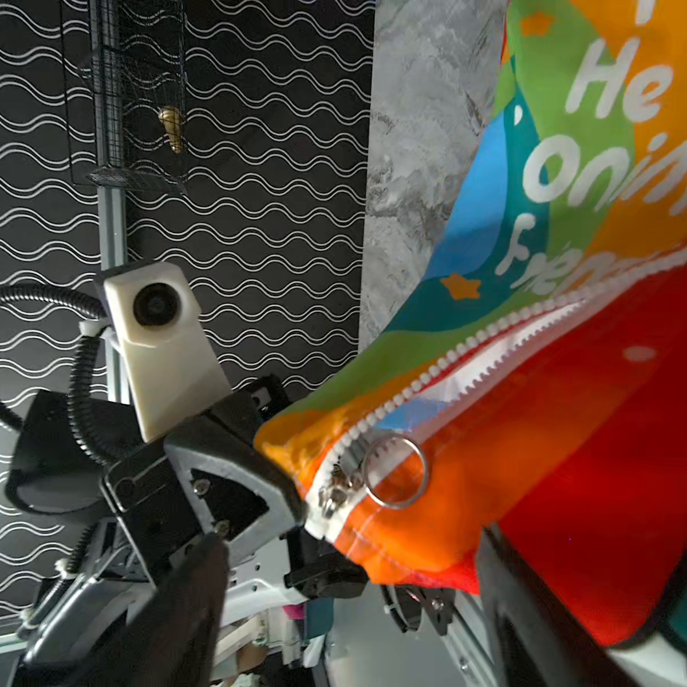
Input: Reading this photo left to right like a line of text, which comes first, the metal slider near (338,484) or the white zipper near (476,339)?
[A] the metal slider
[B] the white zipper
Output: A
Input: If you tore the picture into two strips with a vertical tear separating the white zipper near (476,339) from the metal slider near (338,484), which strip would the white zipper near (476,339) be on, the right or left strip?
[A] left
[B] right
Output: B
